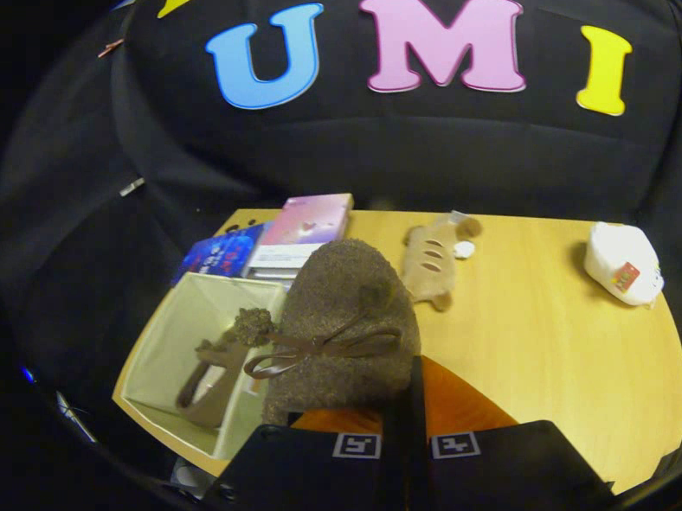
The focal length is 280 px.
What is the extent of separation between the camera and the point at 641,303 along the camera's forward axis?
0.896 ft

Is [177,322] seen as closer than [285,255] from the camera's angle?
Yes

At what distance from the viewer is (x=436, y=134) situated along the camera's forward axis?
0.578m

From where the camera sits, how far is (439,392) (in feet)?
0.328

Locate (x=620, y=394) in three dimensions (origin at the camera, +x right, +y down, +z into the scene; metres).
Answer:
(0.393, 0.260, 0.212)

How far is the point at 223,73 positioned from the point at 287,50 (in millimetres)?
202

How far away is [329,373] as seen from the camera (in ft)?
0.388

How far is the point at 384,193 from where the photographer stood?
74.5 centimetres

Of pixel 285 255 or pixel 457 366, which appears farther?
pixel 285 255

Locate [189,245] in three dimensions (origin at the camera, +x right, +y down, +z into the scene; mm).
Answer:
(-591, -38, 989)

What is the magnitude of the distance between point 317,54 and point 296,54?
0.054 m

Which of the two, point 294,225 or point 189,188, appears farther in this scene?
point 189,188

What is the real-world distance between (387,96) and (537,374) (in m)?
0.686

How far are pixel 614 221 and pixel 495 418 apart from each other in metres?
0.966

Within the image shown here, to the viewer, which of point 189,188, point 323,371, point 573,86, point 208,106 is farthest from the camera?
point 189,188

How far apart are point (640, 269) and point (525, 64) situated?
1.745 ft

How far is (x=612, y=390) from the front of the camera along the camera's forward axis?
0.226 m

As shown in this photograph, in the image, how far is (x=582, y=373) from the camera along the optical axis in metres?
0.272

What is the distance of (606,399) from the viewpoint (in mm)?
221

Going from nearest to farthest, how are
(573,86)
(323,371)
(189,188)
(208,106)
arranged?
1. (323,371)
2. (573,86)
3. (208,106)
4. (189,188)

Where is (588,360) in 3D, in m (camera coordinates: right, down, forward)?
(0.366, 0.199, 0.284)

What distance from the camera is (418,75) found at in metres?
0.478

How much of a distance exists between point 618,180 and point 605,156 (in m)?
0.112
